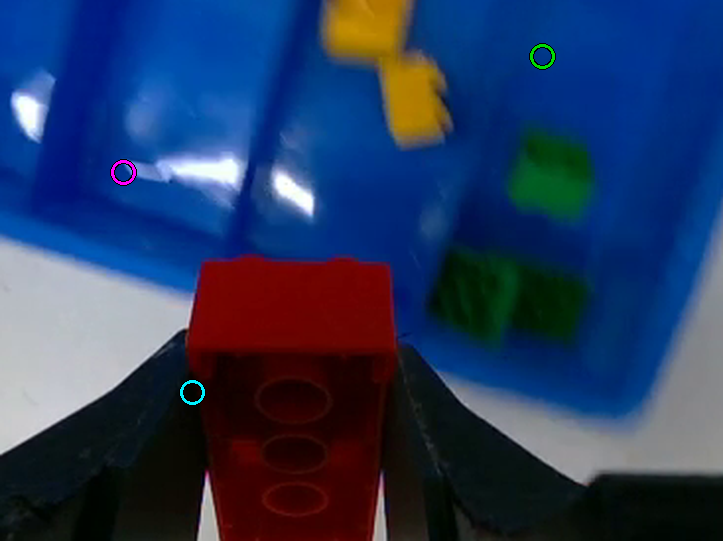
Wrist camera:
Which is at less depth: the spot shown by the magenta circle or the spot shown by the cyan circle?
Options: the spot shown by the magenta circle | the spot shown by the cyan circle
the spot shown by the cyan circle

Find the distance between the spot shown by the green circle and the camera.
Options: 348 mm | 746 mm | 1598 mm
348 mm

